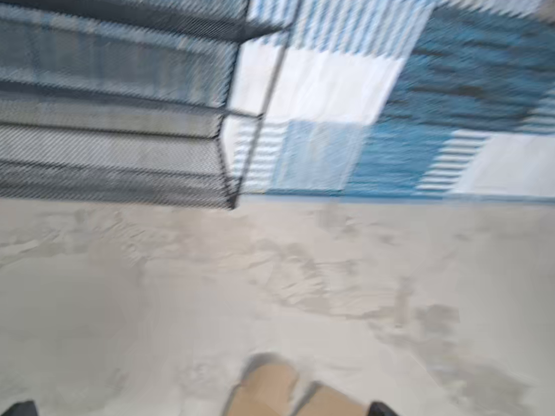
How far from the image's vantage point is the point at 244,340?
0.338 meters

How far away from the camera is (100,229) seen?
37.9cm

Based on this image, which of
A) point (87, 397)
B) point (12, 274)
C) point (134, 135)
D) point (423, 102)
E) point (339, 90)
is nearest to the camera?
point (87, 397)

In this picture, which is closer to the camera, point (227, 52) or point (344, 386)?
point (344, 386)

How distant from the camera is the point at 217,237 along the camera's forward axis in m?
0.427

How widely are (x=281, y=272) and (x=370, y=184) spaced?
25.5cm

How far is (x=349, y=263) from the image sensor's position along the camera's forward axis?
0.468 meters

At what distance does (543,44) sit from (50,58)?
0.597 meters

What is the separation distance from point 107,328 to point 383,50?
0.434 m

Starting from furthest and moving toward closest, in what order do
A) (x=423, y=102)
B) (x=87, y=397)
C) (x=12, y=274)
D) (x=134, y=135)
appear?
(x=423, y=102) > (x=134, y=135) > (x=12, y=274) > (x=87, y=397)

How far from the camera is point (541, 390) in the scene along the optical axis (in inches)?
16.47

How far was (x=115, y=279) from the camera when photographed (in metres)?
0.337

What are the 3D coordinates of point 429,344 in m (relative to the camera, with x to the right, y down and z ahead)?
(0.161, 0.144, 0.412)

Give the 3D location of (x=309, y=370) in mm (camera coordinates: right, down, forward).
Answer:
(29, 151, 340)

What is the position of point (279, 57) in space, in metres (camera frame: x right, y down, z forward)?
(-0.003, -0.163, 0.413)

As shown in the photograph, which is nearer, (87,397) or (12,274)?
(87,397)

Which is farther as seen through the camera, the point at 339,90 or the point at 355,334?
the point at 339,90

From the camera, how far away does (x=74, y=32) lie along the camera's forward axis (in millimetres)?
306

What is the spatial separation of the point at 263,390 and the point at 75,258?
0.240 metres

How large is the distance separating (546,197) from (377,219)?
0.399 meters

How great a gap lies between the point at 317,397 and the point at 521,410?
213mm

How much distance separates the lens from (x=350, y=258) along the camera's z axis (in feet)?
1.557

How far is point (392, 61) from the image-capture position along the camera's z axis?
1.539 feet
